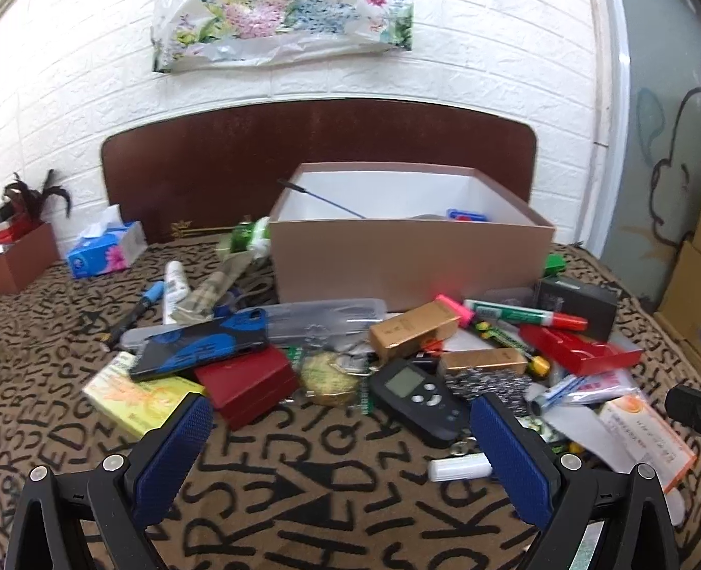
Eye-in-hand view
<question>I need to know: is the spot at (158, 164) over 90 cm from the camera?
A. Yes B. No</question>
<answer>B.</answer>
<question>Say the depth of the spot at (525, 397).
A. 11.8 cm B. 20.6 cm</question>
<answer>B.</answer>
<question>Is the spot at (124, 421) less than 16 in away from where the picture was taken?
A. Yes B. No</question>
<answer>A.</answer>
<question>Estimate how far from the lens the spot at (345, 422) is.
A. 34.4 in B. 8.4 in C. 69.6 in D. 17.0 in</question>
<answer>B.</answer>
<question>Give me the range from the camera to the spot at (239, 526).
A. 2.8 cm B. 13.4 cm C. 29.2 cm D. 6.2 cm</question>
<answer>B.</answer>
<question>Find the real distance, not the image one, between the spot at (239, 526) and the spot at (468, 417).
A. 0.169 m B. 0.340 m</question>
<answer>A.</answer>
